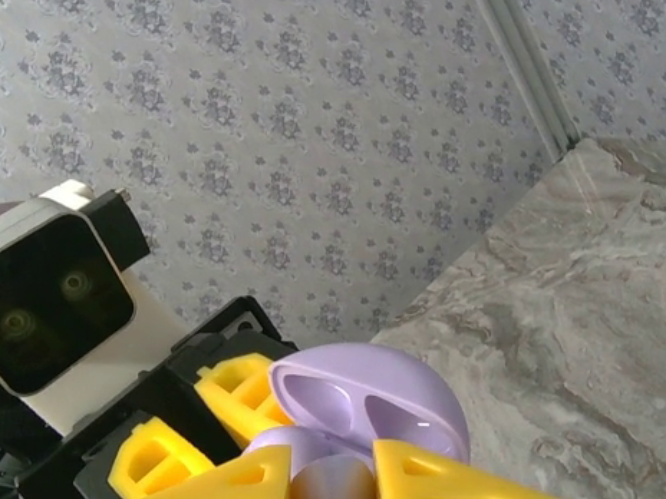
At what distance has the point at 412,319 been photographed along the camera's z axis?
751 mm

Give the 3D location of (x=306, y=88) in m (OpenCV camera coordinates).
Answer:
(-0.034, -0.210, 0.732)

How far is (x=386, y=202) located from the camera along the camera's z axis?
2.670 ft

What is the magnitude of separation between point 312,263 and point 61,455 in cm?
62.1

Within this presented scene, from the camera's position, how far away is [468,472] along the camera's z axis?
0.256 ft

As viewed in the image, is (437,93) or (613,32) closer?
(613,32)

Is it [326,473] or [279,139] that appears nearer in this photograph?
[326,473]

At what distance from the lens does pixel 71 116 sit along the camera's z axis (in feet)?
2.057

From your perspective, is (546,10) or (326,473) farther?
(546,10)

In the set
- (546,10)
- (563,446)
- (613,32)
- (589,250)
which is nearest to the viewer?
(563,446)

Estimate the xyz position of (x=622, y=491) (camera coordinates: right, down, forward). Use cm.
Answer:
(22.4, 18.7, 42.9)

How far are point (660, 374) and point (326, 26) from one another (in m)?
0.550

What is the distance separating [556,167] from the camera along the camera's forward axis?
837 mm

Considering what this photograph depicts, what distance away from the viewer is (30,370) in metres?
0.169

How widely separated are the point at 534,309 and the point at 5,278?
22.76 inches

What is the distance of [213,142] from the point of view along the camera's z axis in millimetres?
697

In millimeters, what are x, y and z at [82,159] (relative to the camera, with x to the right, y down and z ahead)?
(-287, -103, 640)

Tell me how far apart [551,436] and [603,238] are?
0.270m

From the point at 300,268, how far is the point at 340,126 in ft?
0.660

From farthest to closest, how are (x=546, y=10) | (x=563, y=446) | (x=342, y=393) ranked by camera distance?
(x=546, y=10) > (x=563, y=446) > (x=342, y=393)

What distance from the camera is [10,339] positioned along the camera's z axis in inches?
6.40

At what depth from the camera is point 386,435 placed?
0.376ft

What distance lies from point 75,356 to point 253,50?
0.589m
